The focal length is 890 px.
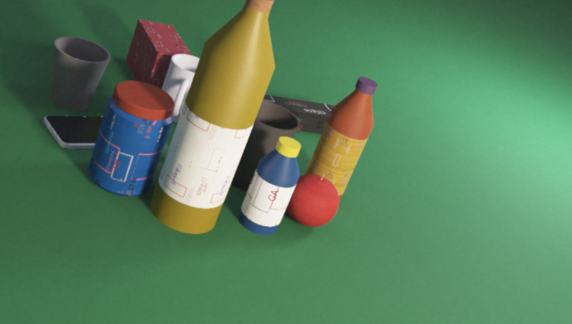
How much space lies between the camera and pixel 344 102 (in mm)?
1267

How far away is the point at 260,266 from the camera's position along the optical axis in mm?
1113

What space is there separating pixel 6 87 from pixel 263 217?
429 millimetres

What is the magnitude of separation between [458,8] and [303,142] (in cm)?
142.0

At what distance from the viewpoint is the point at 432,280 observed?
1.235m

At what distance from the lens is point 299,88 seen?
1.682 meters

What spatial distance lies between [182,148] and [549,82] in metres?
1.539

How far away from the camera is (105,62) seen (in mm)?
1266

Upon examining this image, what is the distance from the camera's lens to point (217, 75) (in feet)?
3.365

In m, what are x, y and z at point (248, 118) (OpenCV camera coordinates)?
(-0.045, -0.052, 1.062)

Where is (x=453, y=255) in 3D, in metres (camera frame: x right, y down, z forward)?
(0.249, 0.140, 1.319)

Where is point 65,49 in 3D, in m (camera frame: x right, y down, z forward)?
(-0.321, -0.164, 1.300)

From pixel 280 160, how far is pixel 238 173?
13.1cm

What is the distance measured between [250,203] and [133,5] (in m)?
0.731

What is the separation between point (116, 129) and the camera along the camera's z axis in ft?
3.593

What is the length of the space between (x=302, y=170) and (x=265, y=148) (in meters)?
0.174

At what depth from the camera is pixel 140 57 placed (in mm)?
1445

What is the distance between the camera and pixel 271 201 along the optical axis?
1.155 meters

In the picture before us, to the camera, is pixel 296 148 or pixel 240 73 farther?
pixel 296 148
